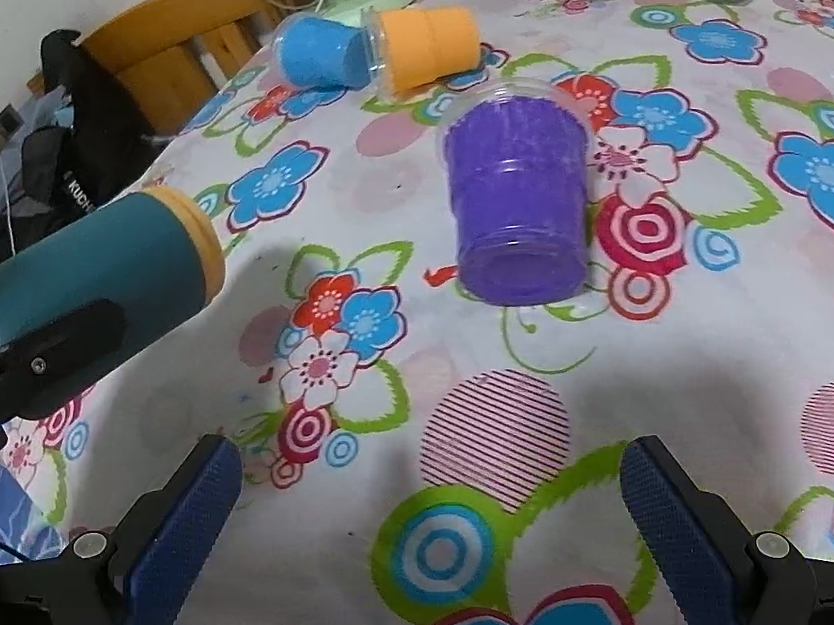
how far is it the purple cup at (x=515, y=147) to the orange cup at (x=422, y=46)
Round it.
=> 18 centimetres
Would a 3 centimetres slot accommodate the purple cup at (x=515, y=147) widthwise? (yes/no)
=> no
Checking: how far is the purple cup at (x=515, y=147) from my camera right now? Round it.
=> 19 centimetres
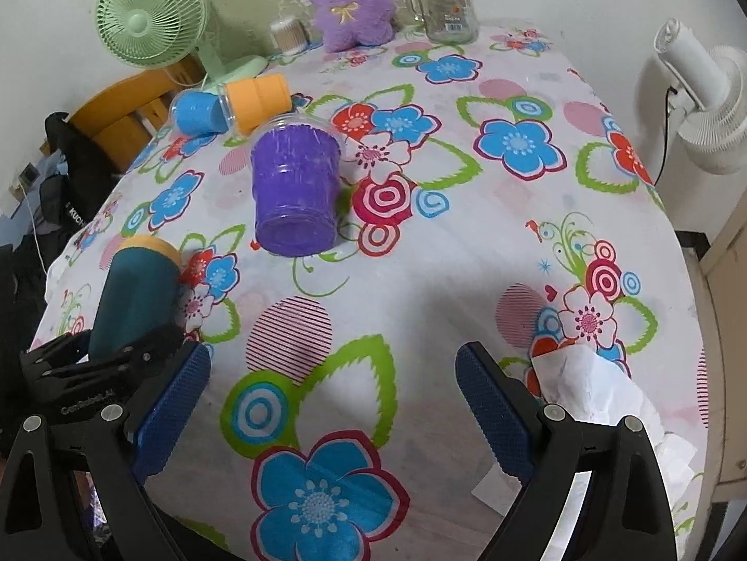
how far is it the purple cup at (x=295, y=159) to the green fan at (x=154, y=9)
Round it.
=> 43 centimetres
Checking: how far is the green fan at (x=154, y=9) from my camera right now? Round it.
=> 32 centimetres
